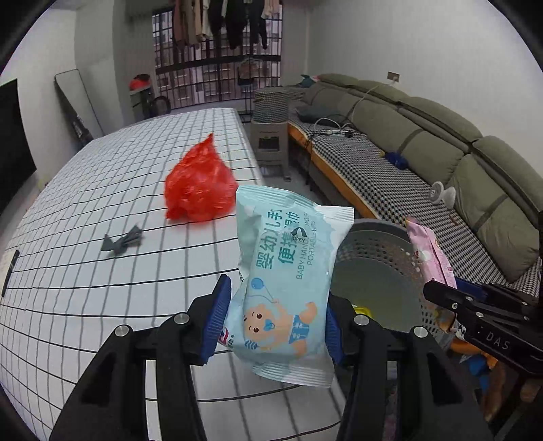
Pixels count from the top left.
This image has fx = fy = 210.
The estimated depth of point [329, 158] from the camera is 115.3 cm.
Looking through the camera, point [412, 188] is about 93.0 cm away.
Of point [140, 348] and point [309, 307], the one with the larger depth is point [309, 307].
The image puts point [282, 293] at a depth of 9.5 cm.
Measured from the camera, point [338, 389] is 12.8 cm away.
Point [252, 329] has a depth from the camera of 9.1 cm.
